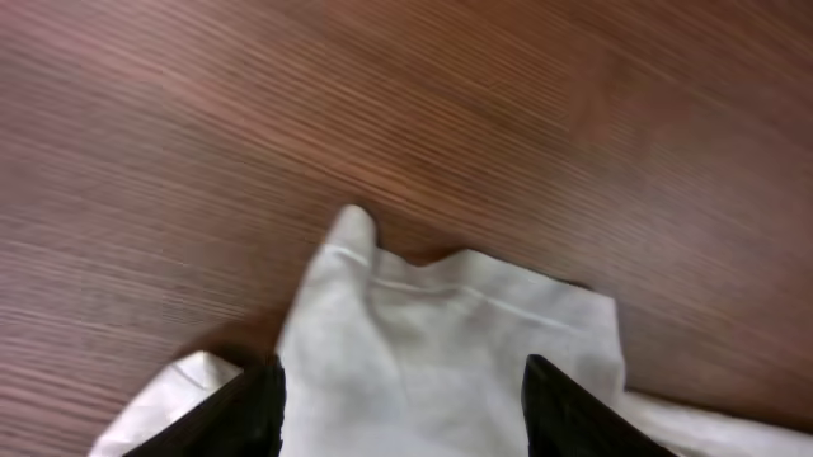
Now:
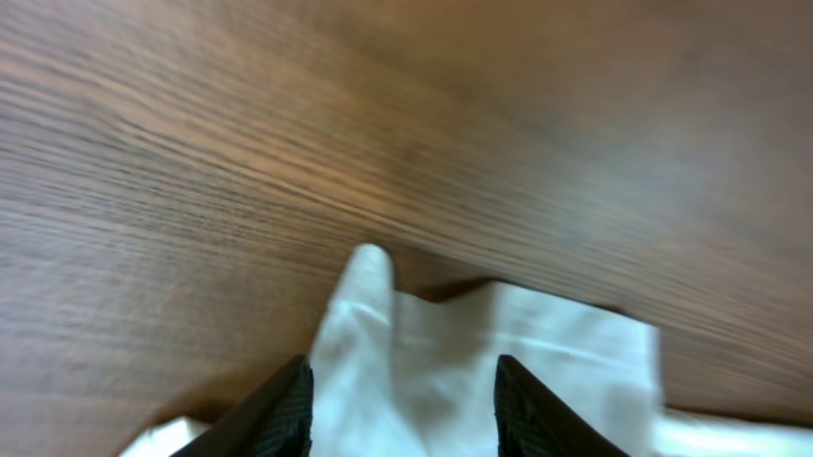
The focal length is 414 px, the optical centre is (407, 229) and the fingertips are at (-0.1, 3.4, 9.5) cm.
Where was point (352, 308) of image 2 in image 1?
[336, 251]
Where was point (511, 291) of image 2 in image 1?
[482, 258]
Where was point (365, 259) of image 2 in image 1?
[349, 216]
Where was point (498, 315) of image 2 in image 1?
[470, 276]
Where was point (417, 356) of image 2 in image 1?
[394, 294]
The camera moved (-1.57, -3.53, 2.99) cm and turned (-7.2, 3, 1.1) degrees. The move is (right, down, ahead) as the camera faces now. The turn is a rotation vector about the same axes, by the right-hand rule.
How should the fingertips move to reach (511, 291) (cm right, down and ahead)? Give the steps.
Same point in image 1: (482, 258)
Lens distortion: small
With the camera's turn undone = (482, 258) rotated by (7.2, -3, -1.1) degrees = (460, 205)
Disparity in y = 205 - 291 = -86 px
Pixels from centre = 205 - 229 = -24 px
Depth = (focal length × move down - pixels from centre × move ahead) / disparity = (414 × (-3.53) - (-24) × 2.99) / (-86) = (-1461.42 - (-71.76)) / (-86) = -1389.66 / (-86) = 16.2 cm
Right of the camera = (x - centre x) × depth / focal length = (511 - 407) × 16.2 / 414 = 4.1 cm
Down from the camera = (y - centre y) × depth / focal length = (291 - 229) × 16.2 / 414 = 2.4 cm
Offset = (right, down, depth) - fingertips = (4.1, 2.4, 16.2) - (-0.1, 3.4, 9.5) = (4.2, -1.0, 6.7) cm
Would the fingertips close on that exact spot? no
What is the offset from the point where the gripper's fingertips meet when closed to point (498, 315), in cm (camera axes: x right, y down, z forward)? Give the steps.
Same point in image 1: (470, 276)
Lens distortion: small
With the camera's turn undone = (470, 276) rotated by (7.2, -3, -1.1) degrees = (448, 223)
Disparity in y = 223 - 315 = -92 px
Pixels from centre = 223 - 229 = -6 px
Depth = (focal length × move down - pixels from centre × move ahead) / disparity = (414 × (-3.53) - (-6) × 2.99) / (-92) = (-1461.42 - (-17.94)) / (-92) = -1443.48 / (-92) = 15.7 cm
Right of the camera = (x - centre x) × depth / focal length = (498 - 407) × 15.7 / 414 = 3.5 cm
Down from the camera = (y - centre y) × depth / focal length = (315 - 229) × 15.7 / 414 = 3.3 cm
Offset = (right, down, depth) - fingertips = (3.5, 3.3, 15.7) - (-0.1, 3.4, 9.5) = (3.6, -0.1, 6.2) cm
Would the fingertips close on that exact spot? no
